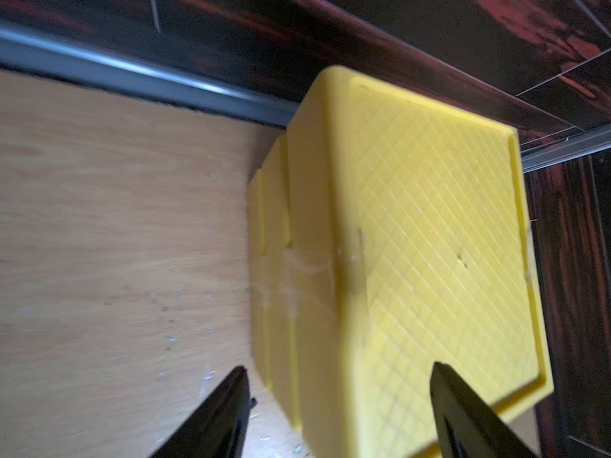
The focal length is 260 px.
[INFO] the yellow drawer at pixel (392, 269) lateral offset from the gripper axis: 2.9cm to the right
[INFO] the yellow drawer camera range: 13.4cm
[INFO] vertical error from the tool axis to the yellow drawer, wrist view: 1.1cm up
